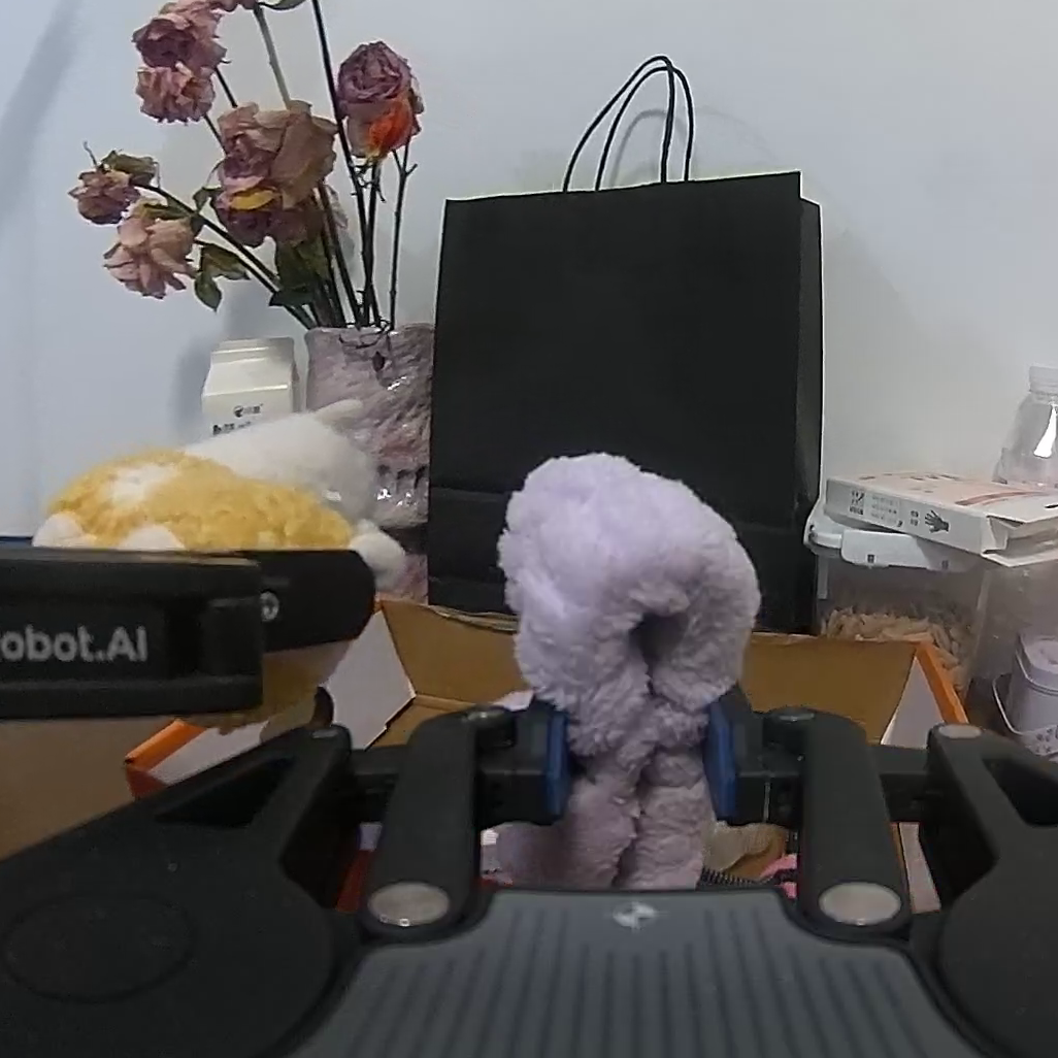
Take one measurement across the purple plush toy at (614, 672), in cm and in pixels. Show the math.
Real span ≈ 3.4 cm
Edges: (521, 672), (741, 673)
Apparent span = √((741 - 521)² + (673 - 672)²) = 220 px
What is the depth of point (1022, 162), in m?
0.45
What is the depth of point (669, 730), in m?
0.11
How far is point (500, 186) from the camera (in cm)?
58.0
